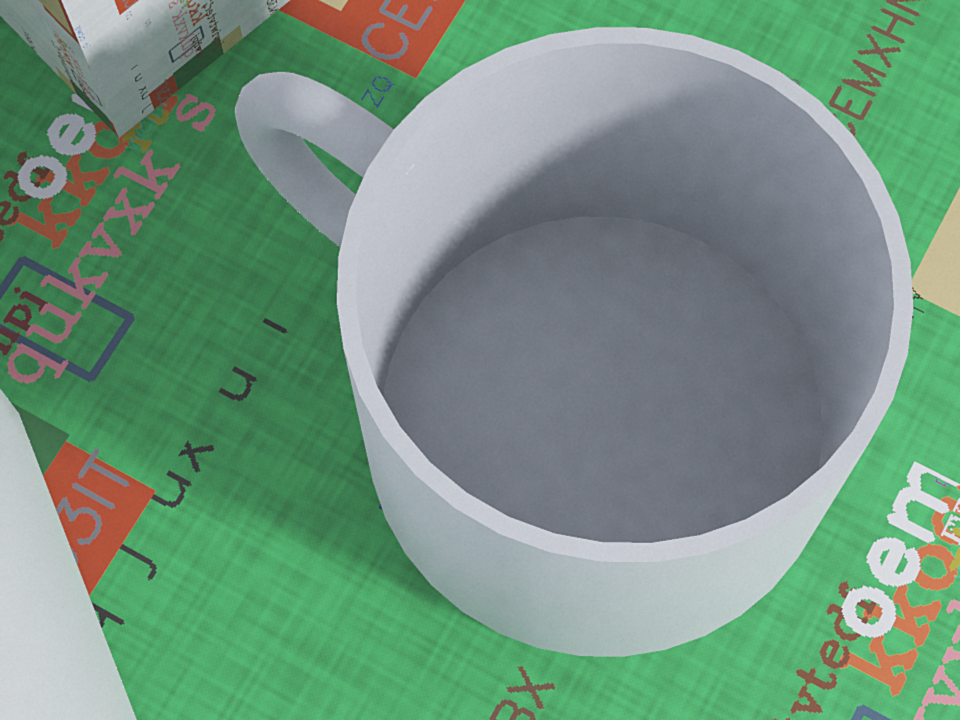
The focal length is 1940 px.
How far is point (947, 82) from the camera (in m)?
0.404
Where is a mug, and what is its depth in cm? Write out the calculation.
Pixel: (602, 323)
Edge pixels: (519, 44), (737, 616)
Apparent size = √((737 − 519)² + (616 − 44)²) = 612 px
Physical size ≈ 11.3 cm
Distance = focal length × physical size ÷ apparent size = 1940 × 11.3 ÷ 612 = 35.8 cm
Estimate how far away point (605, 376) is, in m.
0.379
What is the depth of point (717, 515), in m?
0.369
